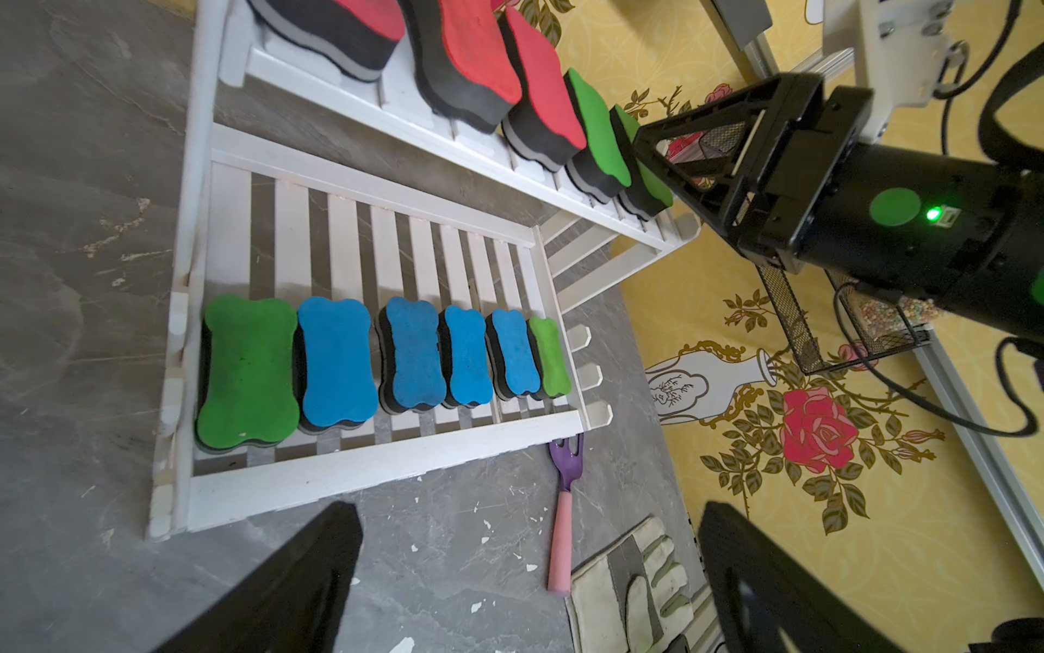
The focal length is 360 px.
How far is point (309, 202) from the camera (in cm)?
25.3
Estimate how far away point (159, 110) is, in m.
0.329
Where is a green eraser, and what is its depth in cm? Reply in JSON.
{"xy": [248, 411], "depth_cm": 16.9}
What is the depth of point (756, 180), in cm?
16.7
